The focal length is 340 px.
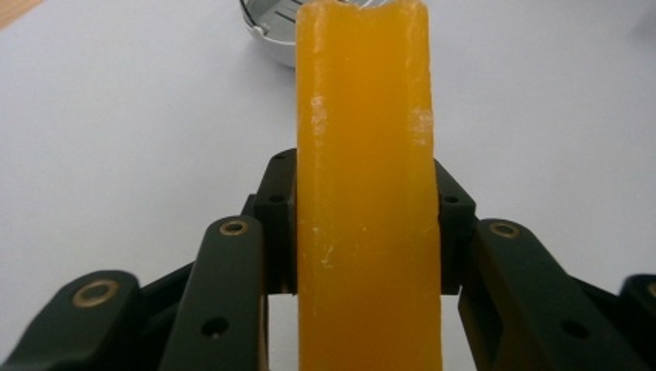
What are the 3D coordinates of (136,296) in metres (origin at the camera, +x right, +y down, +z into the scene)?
(-0.035, 0.020, 0.060)

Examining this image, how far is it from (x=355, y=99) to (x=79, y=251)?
238 millimetres

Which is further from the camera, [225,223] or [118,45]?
[118,45]

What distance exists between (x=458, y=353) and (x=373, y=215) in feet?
0.582

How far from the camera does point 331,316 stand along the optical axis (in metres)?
0.075

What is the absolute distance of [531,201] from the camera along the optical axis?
0.775ft

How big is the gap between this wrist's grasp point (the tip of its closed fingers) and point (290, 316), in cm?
14.2

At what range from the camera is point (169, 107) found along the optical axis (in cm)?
25.9

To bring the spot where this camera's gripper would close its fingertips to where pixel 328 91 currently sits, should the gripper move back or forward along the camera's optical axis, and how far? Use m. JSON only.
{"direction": "back", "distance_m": 0.028}

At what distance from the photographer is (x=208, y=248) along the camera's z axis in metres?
0.069

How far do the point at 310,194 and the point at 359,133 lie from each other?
0.018 m

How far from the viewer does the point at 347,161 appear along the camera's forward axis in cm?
7.8

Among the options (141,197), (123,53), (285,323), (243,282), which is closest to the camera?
(243,282)

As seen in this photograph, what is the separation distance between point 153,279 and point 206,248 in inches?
7.28

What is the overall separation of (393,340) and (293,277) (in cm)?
2.8

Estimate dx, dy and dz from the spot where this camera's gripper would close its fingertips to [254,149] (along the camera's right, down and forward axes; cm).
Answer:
(-5.9, -2.2, 14.1)

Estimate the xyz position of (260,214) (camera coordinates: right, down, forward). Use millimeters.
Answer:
(-16, 7, 82)

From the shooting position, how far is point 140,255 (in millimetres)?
226

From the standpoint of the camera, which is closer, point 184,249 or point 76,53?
point 184,249

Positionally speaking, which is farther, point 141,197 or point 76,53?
point 76,53

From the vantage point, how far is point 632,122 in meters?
0.253

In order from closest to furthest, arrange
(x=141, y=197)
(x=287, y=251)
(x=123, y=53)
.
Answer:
1. (x=287, y=251)
2. (x=141, y=197)
3. (x=123, y=53)

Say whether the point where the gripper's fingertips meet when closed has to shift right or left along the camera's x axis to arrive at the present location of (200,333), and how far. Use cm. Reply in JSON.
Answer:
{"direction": "left", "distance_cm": 2.4}

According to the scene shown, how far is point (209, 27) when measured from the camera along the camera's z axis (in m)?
0.281

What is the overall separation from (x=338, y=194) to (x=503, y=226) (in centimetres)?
3.9

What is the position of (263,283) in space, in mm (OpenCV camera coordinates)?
(-12, 19, 64)

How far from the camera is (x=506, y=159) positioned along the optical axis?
24.5 cm
